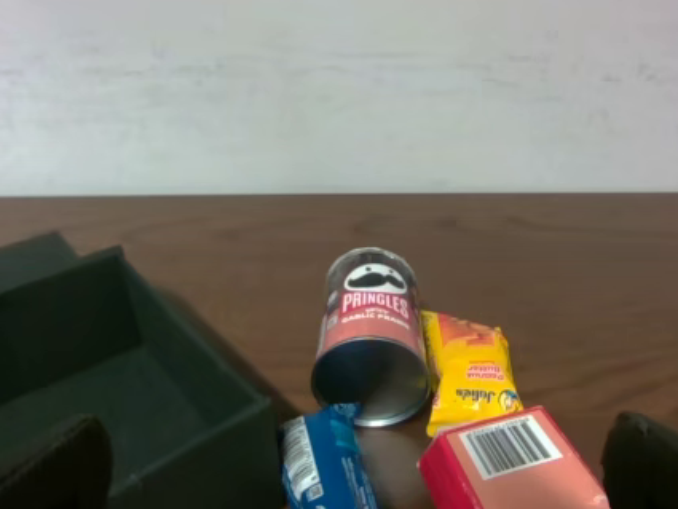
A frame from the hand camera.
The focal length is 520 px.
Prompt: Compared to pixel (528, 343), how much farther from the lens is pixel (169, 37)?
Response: by 17 centimeters

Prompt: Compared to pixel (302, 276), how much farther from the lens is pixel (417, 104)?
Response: by 11 centimeters

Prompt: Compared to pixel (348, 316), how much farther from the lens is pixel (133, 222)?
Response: by 26 centimeters

